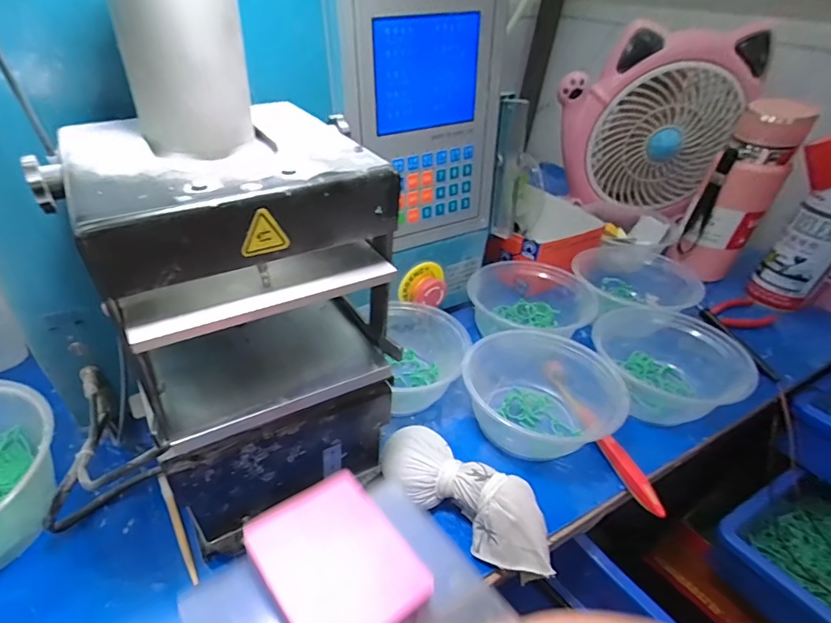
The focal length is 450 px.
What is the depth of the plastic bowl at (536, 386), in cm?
41.9
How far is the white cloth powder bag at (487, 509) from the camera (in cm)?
35.4
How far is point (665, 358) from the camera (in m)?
0.416
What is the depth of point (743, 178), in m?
0.533
